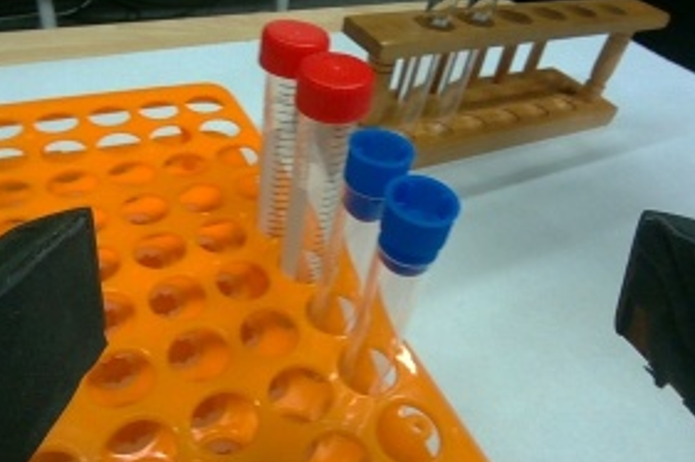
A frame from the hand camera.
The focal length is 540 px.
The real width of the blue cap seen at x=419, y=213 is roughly 14 millimeters.
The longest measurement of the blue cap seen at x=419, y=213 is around 22 millimeters.
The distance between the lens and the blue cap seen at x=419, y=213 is 118 millimeters.
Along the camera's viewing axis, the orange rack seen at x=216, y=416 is 149 millimeters out.
